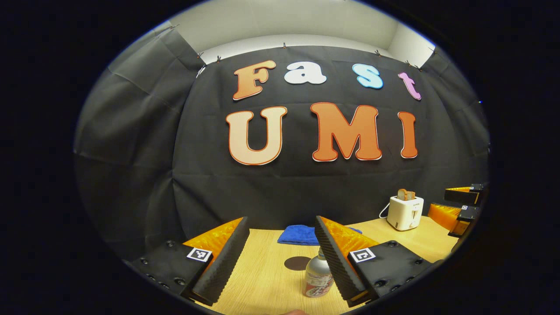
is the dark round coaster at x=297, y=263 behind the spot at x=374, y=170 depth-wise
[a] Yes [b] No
[b]
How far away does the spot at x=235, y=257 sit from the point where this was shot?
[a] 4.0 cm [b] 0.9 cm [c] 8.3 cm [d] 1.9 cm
[c]
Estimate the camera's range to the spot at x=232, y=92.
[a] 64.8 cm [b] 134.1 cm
[a]
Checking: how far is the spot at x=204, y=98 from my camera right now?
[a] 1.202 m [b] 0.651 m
[b]
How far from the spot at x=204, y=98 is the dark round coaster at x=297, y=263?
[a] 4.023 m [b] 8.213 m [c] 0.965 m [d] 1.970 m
[c]
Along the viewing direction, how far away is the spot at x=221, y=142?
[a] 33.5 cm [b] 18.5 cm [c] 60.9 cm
[c]
